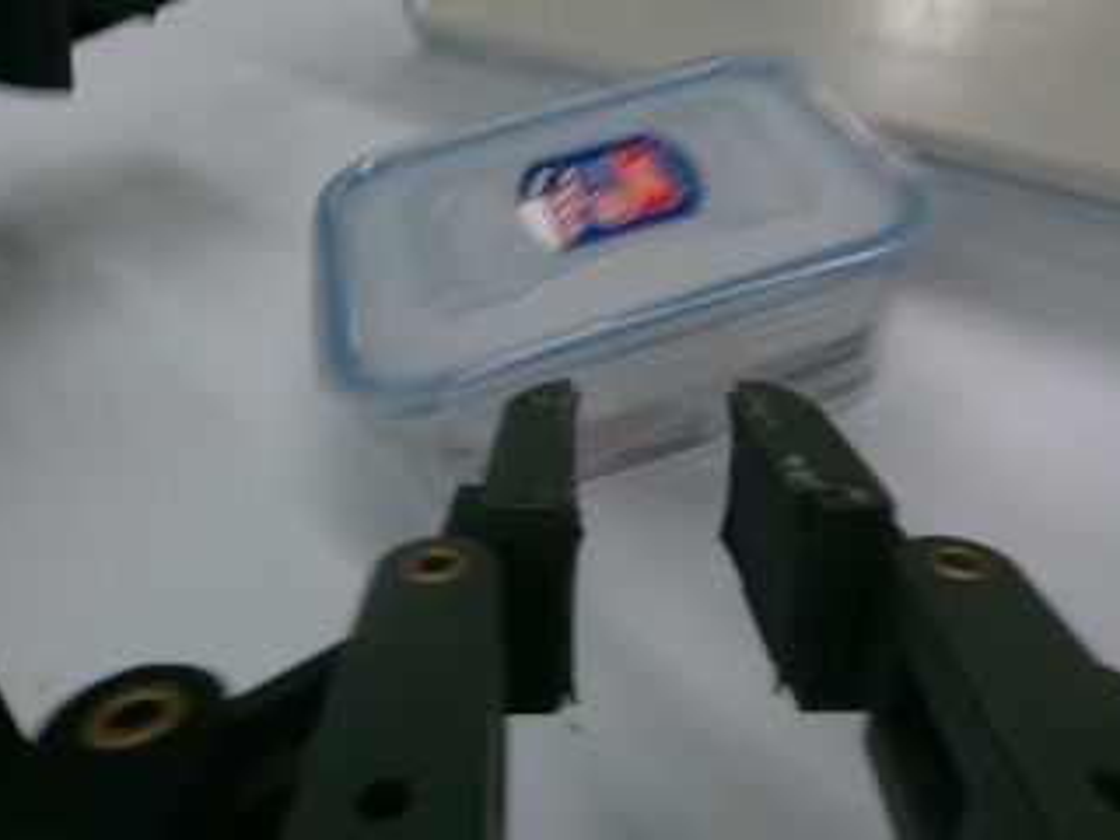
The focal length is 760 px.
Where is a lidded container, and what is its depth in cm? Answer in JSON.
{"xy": [624, 246], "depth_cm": 14.8}
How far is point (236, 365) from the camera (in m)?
0.236
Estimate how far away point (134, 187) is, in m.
0.330
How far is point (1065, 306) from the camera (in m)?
0.189
